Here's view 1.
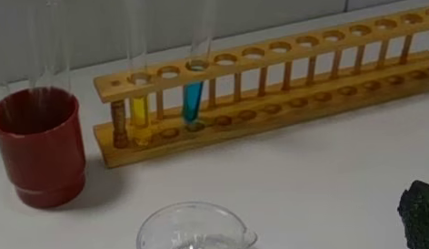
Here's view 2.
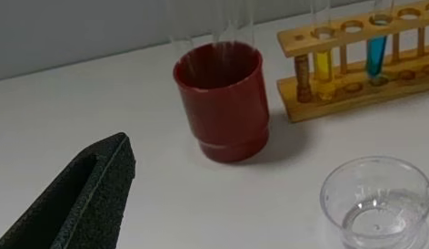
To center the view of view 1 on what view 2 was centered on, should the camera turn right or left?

left

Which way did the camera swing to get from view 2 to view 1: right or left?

right

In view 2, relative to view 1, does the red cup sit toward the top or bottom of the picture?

top

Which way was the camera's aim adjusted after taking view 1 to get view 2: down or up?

down

